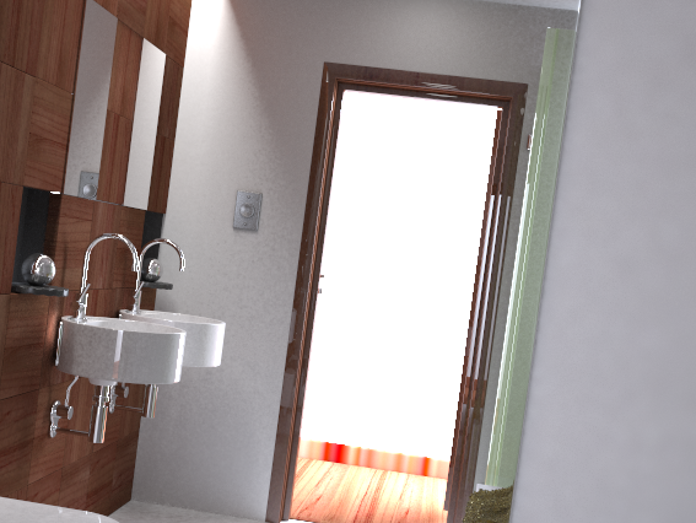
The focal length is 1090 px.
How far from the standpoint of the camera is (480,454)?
2115 mm

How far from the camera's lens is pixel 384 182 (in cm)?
214

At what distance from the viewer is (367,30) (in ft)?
7.03

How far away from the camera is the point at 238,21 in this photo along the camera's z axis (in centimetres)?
217

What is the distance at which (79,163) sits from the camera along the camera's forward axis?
2.20 metres

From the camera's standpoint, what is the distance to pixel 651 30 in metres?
2.11

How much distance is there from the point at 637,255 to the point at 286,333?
0.70 metres

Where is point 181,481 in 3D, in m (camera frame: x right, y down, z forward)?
(-0.34, 0.44, 2.17)

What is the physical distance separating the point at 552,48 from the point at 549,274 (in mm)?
433

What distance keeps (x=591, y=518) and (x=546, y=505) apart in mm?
88

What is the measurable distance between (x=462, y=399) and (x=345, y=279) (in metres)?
0.33

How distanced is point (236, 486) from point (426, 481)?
0.38 m

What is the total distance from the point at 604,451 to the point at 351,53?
0.92 m

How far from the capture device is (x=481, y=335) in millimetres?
2116

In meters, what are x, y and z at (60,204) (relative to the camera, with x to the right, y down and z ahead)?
(-0.58, -0.12, 2.20)

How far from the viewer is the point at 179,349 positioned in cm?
218

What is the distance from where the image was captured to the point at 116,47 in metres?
2.19

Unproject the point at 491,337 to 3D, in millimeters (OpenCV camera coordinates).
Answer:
(278, 147, 2116)
